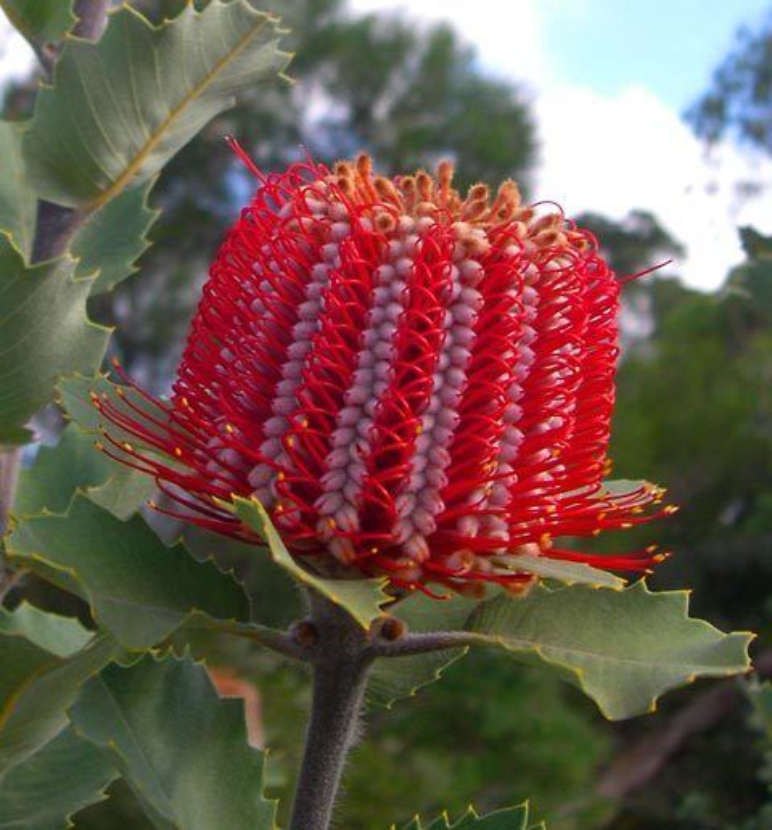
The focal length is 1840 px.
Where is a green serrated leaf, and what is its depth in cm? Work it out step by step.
Location: (611, 642)
Endpoints: (470, 620), (747, 661)
Apparent size = sqrt((747 - 470)^2 + (661 - 620)^2) = 280 px
Physical size: about 4.9 cm
Distance from the camera = focal length * physical size / apparent size = 1840 * 4.9 / 280 = 32.2 cm
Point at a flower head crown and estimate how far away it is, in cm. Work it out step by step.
Location: (396, 378)
Endpoints: (97, 402), (608, 407)
Apparent size = sqrt((608 - 97)^2 + (407 - 402)^2) = 511 px
Physical size: about 9.5 cm
Distance from the camera = focal length * physical size / apparent size = 1840 * 9.5 / 511 = 34.2 cm
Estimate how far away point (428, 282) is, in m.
0.335
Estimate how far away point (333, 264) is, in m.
0.343
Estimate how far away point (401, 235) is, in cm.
34.1
